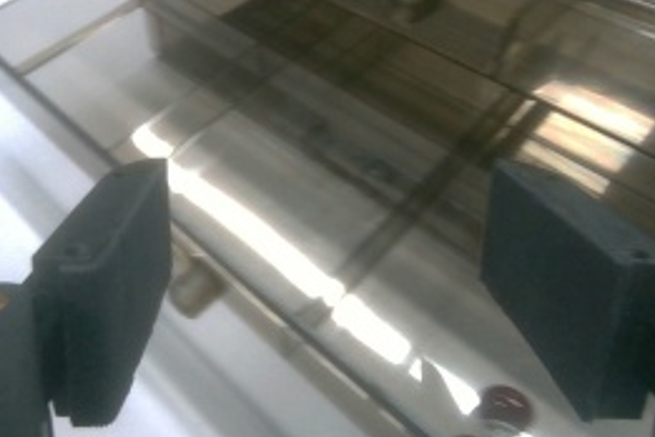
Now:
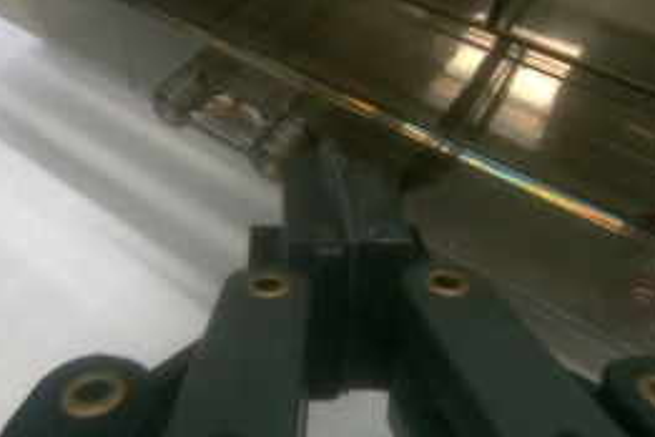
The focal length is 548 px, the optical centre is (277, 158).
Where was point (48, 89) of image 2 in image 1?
[155, 97]
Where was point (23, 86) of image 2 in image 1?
[136, 93]
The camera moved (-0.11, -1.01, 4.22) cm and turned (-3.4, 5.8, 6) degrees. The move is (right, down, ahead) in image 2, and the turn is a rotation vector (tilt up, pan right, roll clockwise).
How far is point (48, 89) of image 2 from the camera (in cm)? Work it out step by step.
Match in image 1: (155, 97)
Lens distortion: small
Without the rotation = (155, 97) rotated by (3.4, -5.8, -6) degrees = (86, 78)
Disparity in x = 86 - 48 = 38 px
Pixels from centre = 86 - 277 = -191 px
Depth = (focal length × move right - pixels from centre × move ahead) / disparity = (548 × (-0.11) - (-191) × 4.22) / 38 = (-60.28 - (-806.02)) / 38 = 745.74 / 38 = 19.6 cm
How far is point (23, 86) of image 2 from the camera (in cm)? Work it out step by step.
Match in image 1: (136, 93)
Lens distortion: small
Without the rotation = (136, 93) rotated by (3.4, -5.8, -6) degrees = (66, 76)
Disparity in x = 66 - 23 = 43 px
Pixels from centre = 66 - 277 = -211 px
Depth = (focal length × move right - pixels from centre × move ahead) / disparity = (548 × (-0.11) - (-211) × 4.22) / 43 = (-60.28 - (-890.42)) / 43 = 830.14 / 43 = 19.3 cm
